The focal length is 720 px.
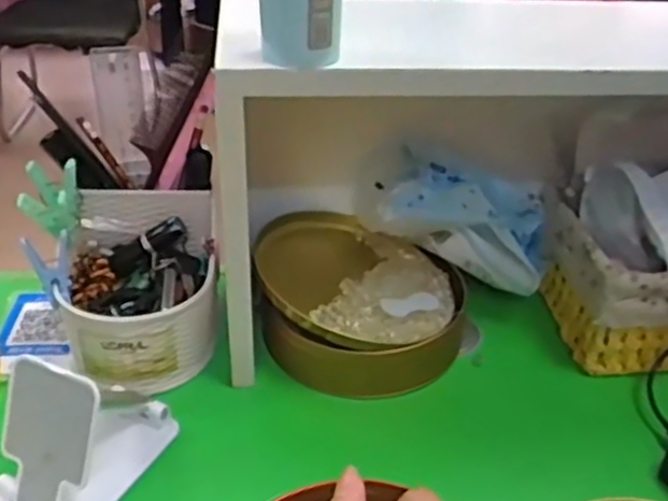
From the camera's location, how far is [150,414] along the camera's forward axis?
50.6 cm

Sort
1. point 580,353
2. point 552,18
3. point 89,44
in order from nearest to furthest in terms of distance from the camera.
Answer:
1. point 580,353
2. point 552,18
3. point 89,44

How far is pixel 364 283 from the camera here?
0.585 m

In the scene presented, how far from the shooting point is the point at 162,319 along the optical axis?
518 millimetres

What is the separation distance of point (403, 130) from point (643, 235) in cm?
21.0

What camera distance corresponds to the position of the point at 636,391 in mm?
539

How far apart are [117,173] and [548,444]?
15.44 inches

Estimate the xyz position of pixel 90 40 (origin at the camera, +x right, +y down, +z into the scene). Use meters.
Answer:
(-0.735, -0.637, 2.239)

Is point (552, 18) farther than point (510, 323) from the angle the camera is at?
Yes

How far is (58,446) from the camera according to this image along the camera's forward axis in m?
0.430

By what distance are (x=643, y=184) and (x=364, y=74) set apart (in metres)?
0.261

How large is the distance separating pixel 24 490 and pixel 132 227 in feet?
0.702

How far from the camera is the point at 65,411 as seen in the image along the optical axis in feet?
1.395

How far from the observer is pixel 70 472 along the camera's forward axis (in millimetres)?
432

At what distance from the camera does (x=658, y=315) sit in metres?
0.535

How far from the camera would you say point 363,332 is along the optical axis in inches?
20.99

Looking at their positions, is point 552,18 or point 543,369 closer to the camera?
point 543,369

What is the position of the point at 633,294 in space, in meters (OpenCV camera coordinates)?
(0.220, 0.032, 0.521)

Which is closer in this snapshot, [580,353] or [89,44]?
[580,353]

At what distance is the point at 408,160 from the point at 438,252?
83 mm

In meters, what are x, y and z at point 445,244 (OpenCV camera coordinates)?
(0.095, -0.005, 0.608)

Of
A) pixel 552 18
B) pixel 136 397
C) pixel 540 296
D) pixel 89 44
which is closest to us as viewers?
pixel 136 397

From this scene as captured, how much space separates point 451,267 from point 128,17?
7.017 ft
